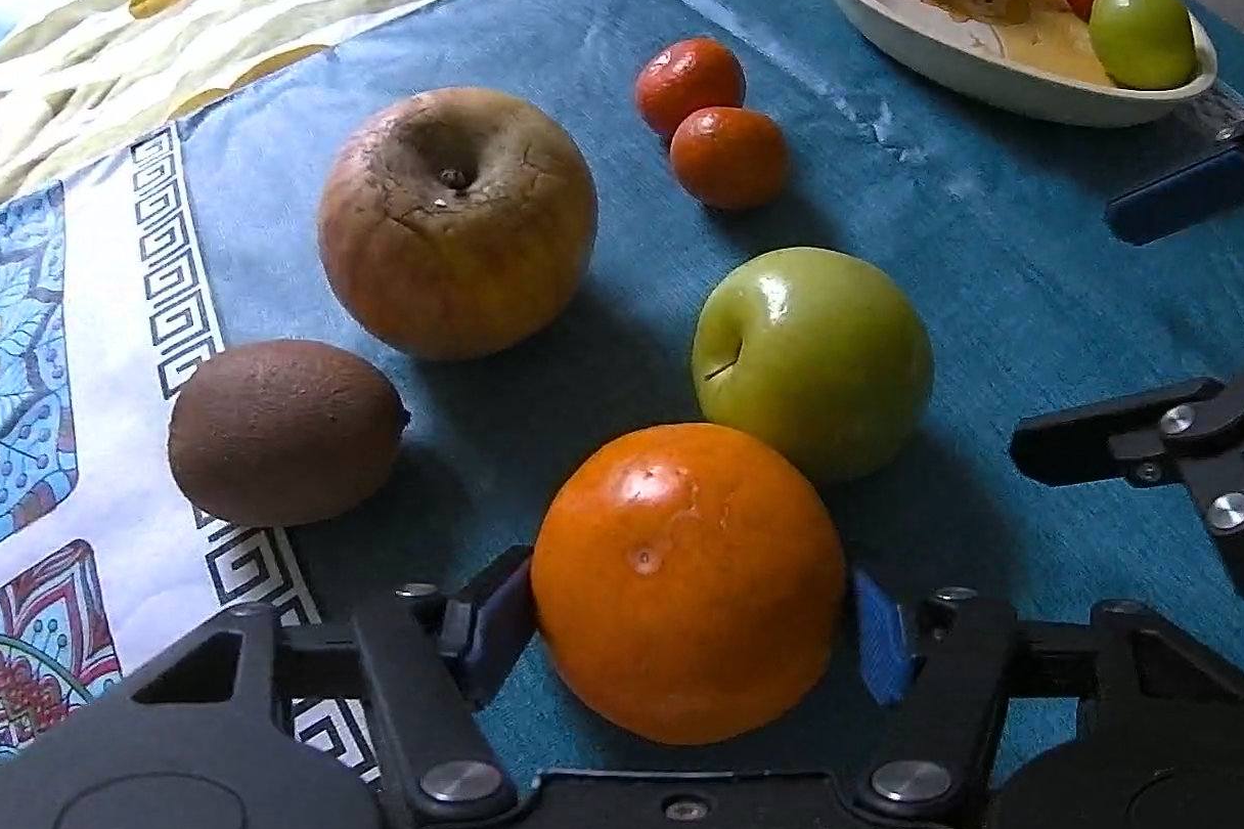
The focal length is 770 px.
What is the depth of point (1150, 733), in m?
0.06
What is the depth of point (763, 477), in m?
0.13
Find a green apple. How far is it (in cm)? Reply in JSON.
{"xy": [813, 360], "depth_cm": 15.5}
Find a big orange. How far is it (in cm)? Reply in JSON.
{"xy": [687, 580], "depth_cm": 11.8}
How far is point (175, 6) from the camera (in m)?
0.74
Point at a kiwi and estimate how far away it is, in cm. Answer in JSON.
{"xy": [283, 432], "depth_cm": 15.9}
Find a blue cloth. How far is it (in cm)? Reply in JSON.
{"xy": [987, 253], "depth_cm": 23.3}
